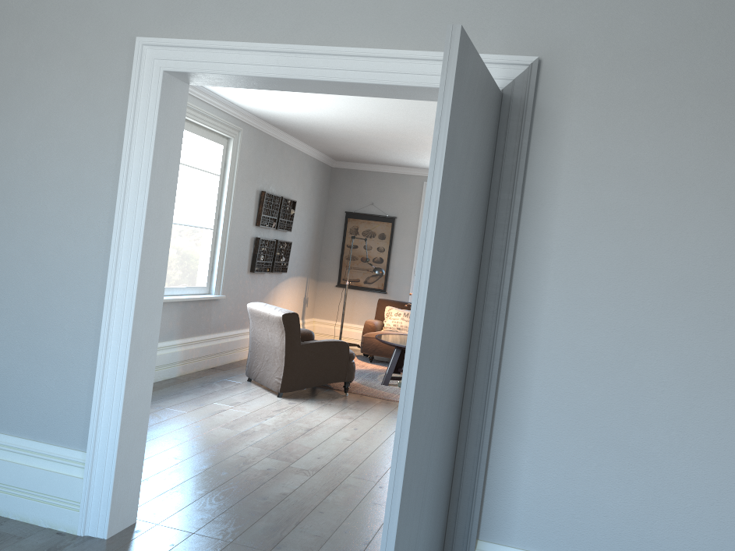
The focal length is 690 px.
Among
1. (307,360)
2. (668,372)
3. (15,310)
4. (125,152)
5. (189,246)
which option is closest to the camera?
(668,372)

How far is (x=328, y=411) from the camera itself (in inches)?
237

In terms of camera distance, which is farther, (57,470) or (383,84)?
(57,470)

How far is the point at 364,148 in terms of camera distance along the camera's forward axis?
877 cm

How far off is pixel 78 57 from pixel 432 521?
250 cm

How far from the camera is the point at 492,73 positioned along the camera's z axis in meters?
2.63

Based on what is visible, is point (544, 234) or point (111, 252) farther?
point (111, 252)

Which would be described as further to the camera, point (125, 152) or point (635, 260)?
point (125, 152)

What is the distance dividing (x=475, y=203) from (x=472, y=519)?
1.20m

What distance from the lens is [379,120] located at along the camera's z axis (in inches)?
270

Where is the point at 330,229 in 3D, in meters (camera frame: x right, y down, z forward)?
(-0.55, -0.69, 10.40)

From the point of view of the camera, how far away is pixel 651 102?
8.21 ft

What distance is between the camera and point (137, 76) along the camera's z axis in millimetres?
3008

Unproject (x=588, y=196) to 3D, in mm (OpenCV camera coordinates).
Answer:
(823, -293, 2556)

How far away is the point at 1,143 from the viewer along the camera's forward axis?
3.24m

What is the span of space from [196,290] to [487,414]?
16.2 feet

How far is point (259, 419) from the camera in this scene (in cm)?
545

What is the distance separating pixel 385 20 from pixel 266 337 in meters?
4.27

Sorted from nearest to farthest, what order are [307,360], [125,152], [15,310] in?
1. [125,152]
2. [15,310]
3. [307,360]

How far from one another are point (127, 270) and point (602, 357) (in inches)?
79.1

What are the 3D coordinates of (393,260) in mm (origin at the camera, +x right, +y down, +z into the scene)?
(378, -218, 10147)

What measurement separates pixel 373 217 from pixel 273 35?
7.31 meters

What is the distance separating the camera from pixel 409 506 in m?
2.10
